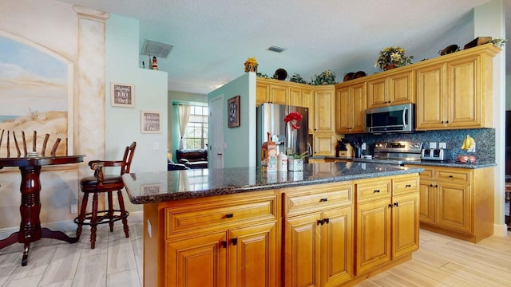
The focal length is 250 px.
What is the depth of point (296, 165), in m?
1.957
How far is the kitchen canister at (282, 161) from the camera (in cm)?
192.8
